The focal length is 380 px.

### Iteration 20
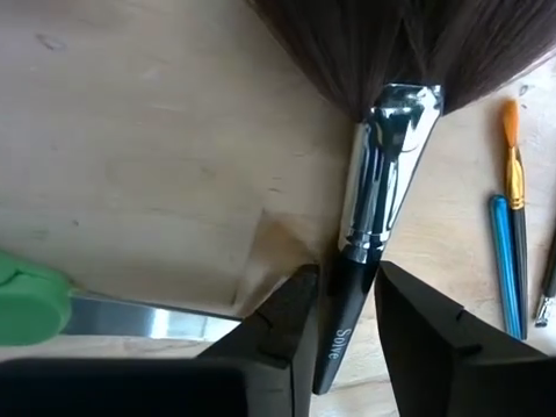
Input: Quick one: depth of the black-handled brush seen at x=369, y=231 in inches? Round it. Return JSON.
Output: {"result_in": 4}
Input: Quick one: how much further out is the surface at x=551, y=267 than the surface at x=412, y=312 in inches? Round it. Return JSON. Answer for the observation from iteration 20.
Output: {"result_in": 3}
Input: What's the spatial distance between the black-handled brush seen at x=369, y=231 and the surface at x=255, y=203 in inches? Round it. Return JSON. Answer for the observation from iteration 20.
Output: {"result_in": 1}

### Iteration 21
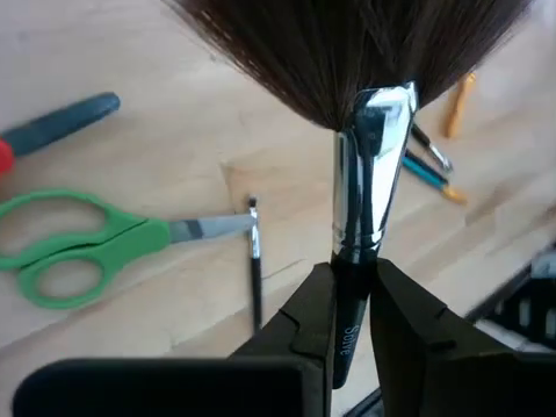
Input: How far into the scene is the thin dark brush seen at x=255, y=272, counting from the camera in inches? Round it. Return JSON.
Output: {"result_in": 9}
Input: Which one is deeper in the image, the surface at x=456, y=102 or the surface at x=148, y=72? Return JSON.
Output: {"result": "surface at x=456, y=102"}
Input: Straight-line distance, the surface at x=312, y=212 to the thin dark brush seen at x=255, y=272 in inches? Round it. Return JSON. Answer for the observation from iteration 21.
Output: {"result_in": 2}
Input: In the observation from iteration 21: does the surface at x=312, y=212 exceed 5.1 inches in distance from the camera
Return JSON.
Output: {"result": true}
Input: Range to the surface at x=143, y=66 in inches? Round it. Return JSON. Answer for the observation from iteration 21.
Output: {"result_in": 7}
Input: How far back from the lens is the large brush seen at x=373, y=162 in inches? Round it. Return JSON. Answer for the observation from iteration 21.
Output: {"result_in": 3}
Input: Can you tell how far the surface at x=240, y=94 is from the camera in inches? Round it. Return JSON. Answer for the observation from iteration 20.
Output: {"result_in": 3}
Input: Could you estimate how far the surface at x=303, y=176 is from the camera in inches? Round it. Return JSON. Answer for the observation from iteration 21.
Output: {"result_in": 9}
